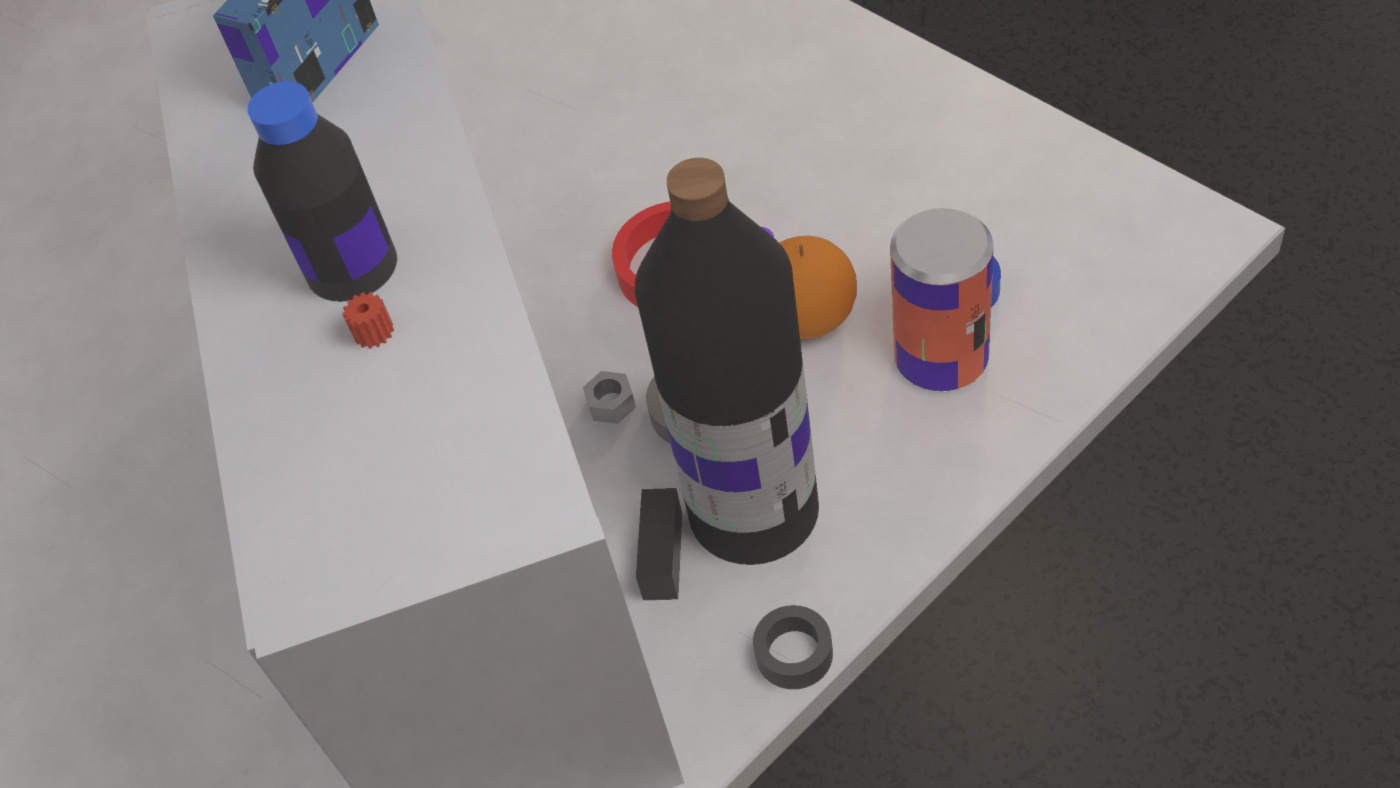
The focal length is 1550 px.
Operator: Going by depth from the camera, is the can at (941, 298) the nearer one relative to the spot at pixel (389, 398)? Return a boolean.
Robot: false
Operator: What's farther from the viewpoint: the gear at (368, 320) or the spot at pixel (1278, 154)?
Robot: the spot at pixel (1278, 154)
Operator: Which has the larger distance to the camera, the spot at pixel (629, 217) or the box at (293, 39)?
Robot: the spot at pixel (629, 217)
